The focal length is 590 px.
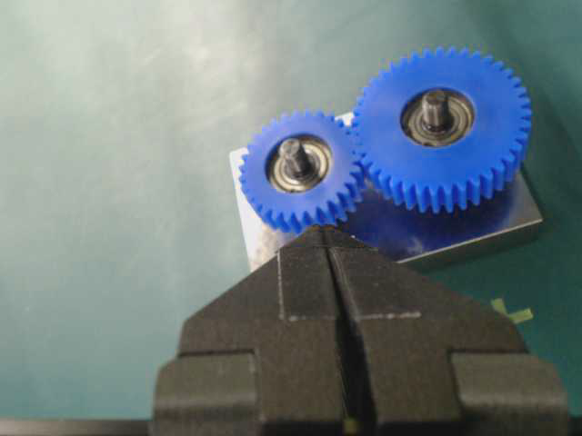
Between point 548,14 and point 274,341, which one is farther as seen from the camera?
point 548,14

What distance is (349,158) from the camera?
0.879ft

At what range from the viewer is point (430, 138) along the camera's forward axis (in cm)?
26.8

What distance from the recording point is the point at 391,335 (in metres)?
0.086

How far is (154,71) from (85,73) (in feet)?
0.194

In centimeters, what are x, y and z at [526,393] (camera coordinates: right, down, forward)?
(3.1, 2.1, 7.6)

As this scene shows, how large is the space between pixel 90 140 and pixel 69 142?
0.017 meters

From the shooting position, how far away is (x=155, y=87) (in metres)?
0.409

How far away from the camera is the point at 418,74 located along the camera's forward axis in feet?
0.933

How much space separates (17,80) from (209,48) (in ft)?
0.525

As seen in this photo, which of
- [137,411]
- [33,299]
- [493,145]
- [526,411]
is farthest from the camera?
[33,299]

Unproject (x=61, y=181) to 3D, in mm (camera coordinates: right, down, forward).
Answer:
(-152, -31, 398)

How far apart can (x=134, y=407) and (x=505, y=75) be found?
25.2cm

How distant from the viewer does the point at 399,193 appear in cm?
26.8

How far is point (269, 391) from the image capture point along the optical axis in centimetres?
7.7

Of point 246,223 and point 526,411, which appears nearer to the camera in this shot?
point 526,411

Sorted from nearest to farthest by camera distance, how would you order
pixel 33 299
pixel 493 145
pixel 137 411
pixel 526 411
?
pixel 526 411, pixel 493 145, pixel 137 411, pixel 33 299

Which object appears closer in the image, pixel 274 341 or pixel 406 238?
pixel 274 341

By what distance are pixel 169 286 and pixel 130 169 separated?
0.297 ft

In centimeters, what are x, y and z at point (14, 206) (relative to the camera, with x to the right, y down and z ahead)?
(-18.6, -1.4, 40.1)

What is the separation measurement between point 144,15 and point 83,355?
0.253 m

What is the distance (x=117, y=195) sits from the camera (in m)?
0.380

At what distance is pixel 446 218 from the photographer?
0.291 m
